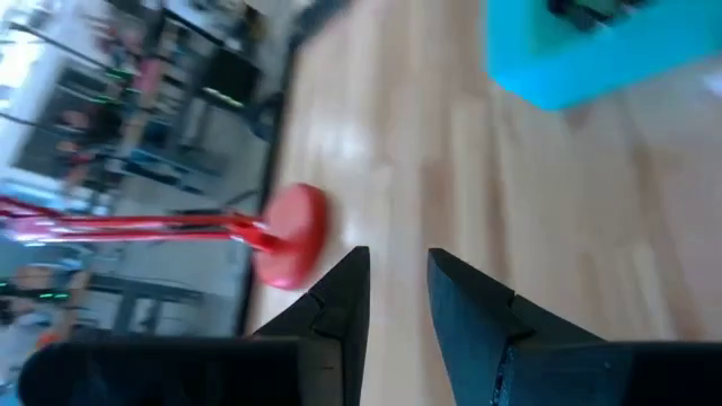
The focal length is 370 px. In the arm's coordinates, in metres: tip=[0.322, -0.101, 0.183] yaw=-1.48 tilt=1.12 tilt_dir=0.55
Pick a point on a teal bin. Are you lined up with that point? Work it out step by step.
Teal bin: pixel (557, 63)
Where the gripper would land if it went straight down: (592, 362)
Gap right in the picture: about 0.056 m, ignoring height (the point only appears left of the landing spot because of the viewpoint)
Gap up in the picture: about 0.178 m
Picture right, in the arm's axes = (cos(yaw), sin(yaw)) = (cos(-1.48), sin(-1.48)) = (0.091, -0.996)
Picture up, in the arm's axes = (-sin(yaw), cos(yaw)) = (0.996, 0.091)
Move = gap right * picture right + gap up * picture up = 0.056 * (0.091, -0.996) + 0.178 * (0.996, 0.091) = (0.182, -0.040) m
New position = tip + move = (0.322, -0.101) + (0.182, -0.040) = (0.504, -0.141) m
Distance to move = sqrt(0.182^2 + (-0.040)^2) = 0.186 m
Lined up (within 0.02 m)? 0.186 >= 0.02, so no
